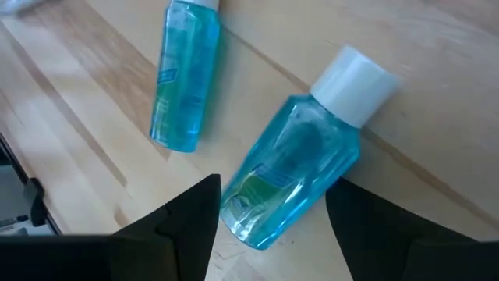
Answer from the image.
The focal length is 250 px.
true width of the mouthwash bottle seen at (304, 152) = 1.3 inches
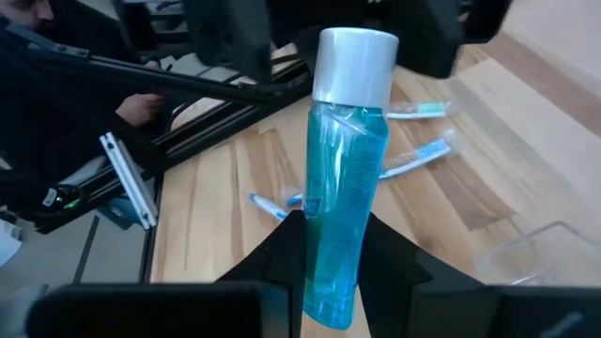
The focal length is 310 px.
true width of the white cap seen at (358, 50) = 0.8 inches
